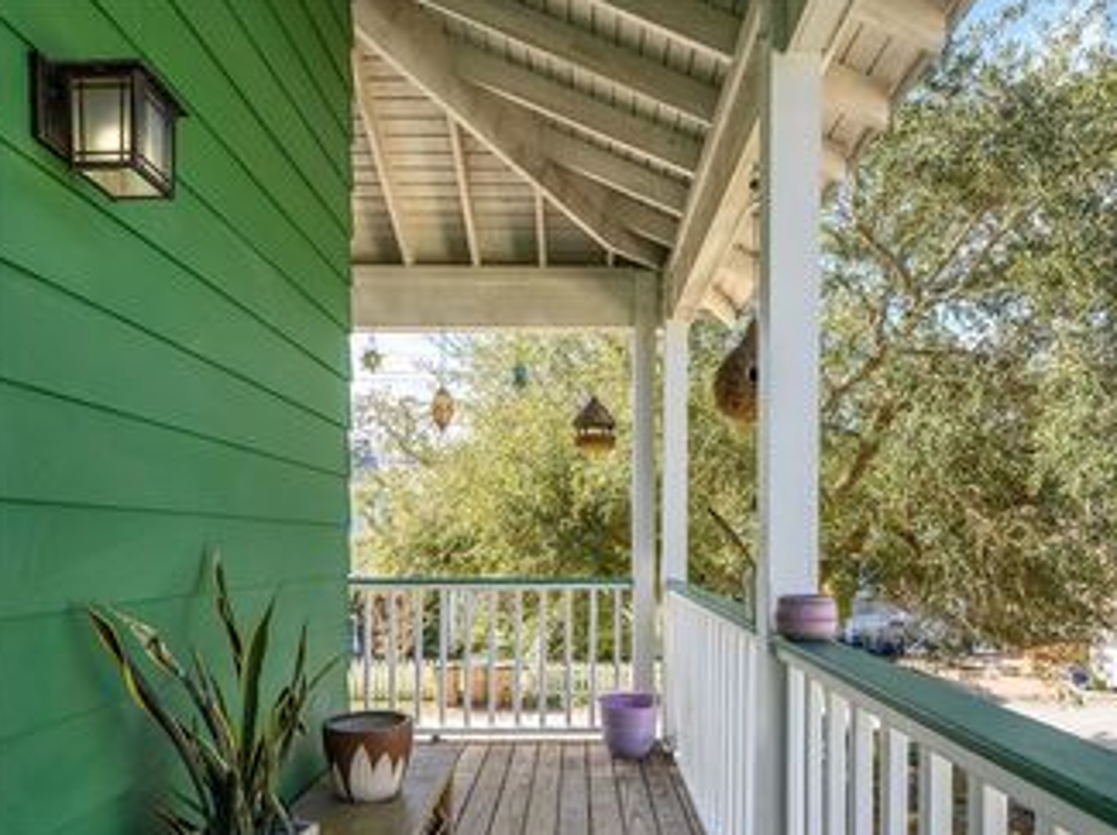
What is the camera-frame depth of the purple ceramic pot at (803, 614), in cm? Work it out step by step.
Opposite edges: (775, 617), (838, 617)
Actual size across the line of sight ≈ 14.2 cm
Size in pixels = 838 - 775 = 63 px
Focal length ≈ 920 px
Depth = focal length · actual size / size in pixels = 920 · 14.2 / 63 = 207.4 cm
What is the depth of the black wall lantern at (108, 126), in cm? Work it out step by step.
Opposite edges: (32, 114), (185, 115)
Actual size across the line of sight ≈ 22.3 cm
Size in pixels = √((185 - 32)² + (115 - 114)²) = 153 px
Depth = focal length · actual size / size in pixels = 920 · 22.3 / 153 = 134.1 cm
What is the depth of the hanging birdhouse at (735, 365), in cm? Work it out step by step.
Opposite edges: (748, 320), (748, 424)
Actual size across the line of sight ≈ 33.8 cm
Size in pixels = 424 - 320 = 104 px
Depth = focal length · actual size / size in pixels = 920 · 33.8 / 104 = 299.0 cm
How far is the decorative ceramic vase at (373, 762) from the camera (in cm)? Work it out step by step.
Opposite edges: (368, 709), (368, 803)
Actual size across the line of sight ≈ 23.8 cm
Size in pixels = 803 - 709 = 94 px
Depth = focal length · actual size / size in pixels = 920 · 23.8 / 94 = 232.9 cm
